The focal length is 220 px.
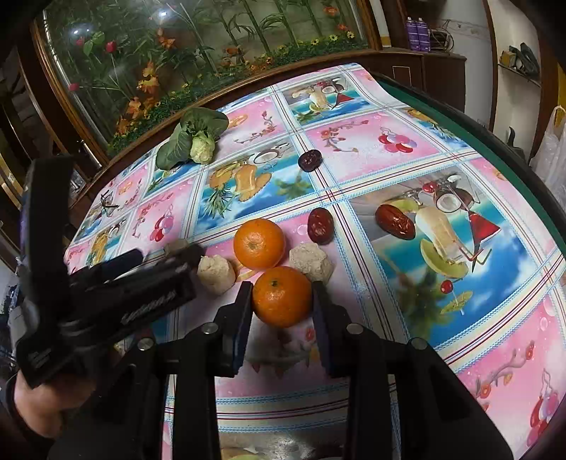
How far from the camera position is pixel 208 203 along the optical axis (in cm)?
22.3

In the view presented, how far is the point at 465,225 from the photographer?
0.114m

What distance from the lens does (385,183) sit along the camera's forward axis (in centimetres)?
16.2

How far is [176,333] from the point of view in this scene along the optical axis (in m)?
0.136

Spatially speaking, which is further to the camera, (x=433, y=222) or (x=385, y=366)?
(x=433, y=222)

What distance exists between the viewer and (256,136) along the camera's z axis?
0.975 feet

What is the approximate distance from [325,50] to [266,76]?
0.349 m

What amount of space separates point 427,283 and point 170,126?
4.038ft

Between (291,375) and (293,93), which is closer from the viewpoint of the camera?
(291,375)

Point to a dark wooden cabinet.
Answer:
(439, 71)

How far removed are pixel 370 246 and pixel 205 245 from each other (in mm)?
134

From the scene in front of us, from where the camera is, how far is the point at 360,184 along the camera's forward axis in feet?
0.557

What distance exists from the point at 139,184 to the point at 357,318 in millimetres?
434

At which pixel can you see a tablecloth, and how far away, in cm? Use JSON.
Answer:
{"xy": [371, 149], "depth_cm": 19.6}

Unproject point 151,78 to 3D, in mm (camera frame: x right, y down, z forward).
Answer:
(-656, -793, 752)

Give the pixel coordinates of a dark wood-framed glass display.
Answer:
(198, 46)

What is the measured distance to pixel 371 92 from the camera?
0.284 metres

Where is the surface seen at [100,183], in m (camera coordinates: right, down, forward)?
(-1.143, -0.321, 1.010)

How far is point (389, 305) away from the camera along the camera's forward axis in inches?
4.18

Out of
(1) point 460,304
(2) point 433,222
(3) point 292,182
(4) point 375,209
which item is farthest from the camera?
(3) point 292,182
